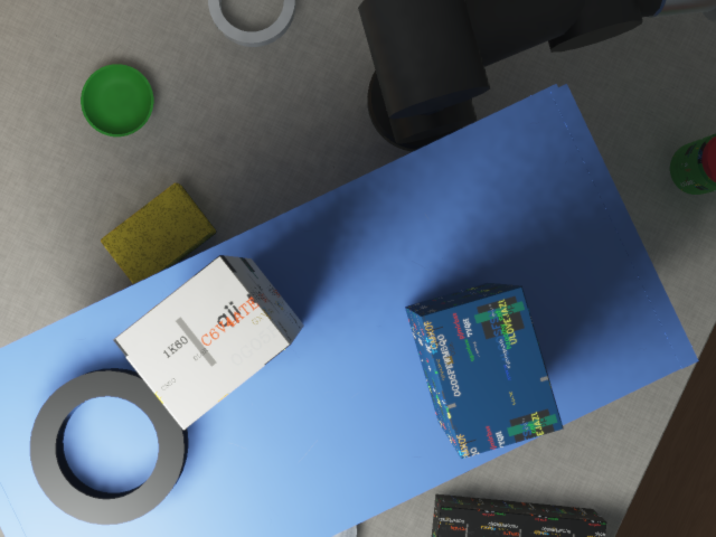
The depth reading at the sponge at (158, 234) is 1289 mm.
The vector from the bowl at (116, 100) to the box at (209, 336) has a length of 753 mm.
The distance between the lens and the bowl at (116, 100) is 1318 mm.
